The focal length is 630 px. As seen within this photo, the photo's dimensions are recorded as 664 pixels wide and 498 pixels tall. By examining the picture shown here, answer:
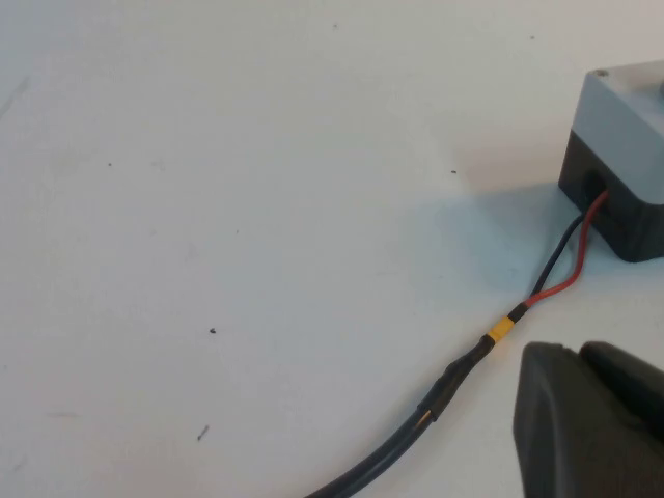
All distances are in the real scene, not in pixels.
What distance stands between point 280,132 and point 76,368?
0.199 m

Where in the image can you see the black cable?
(457, 375)

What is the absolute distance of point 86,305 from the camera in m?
0.318

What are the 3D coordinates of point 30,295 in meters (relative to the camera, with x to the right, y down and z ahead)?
(-0.156, 0.021, 0.328)

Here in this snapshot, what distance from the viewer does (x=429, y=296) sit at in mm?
295

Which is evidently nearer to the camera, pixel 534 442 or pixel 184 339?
pixel 534 442

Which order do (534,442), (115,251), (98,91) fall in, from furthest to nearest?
1. (98,91)
2. (115,251)
3. (534,442)

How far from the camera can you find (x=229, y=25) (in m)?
0.544

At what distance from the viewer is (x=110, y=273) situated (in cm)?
33.3

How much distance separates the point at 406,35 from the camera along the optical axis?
1.620 ft

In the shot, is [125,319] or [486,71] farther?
[486,71]

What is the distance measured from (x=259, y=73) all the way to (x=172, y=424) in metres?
0.298

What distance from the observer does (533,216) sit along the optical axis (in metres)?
0.327

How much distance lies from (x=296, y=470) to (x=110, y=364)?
0.104 m

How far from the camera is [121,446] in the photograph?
0.848 ft

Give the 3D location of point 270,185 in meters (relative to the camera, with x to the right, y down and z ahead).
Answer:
(-0.038, -0.041, 0.373)

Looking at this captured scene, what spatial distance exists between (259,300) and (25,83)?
0.329 m

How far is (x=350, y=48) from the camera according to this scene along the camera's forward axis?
49.0 cm
